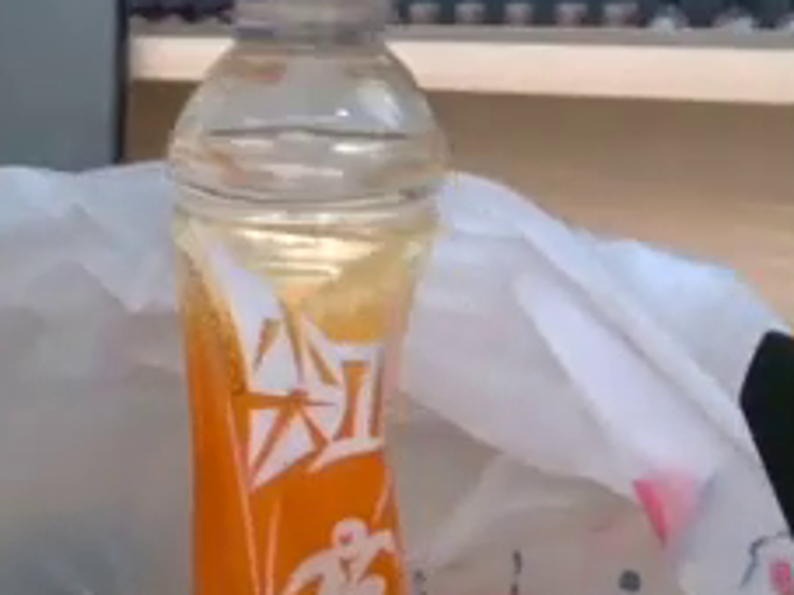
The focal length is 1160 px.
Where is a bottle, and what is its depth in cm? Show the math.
Position in the image: (306, 145)
Edge pixels: (180, 302), (410, 302)
Span in pixels = 410 − 180 = 230 px
Real span ≈ 5.7 cm
Depth = focal length × real span ÷ span in pixels = 1160 × 5.7 ÷ 230 = 28.7 cm
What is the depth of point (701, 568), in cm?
34.5
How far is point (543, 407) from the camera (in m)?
0.368
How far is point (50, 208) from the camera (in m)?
0.307
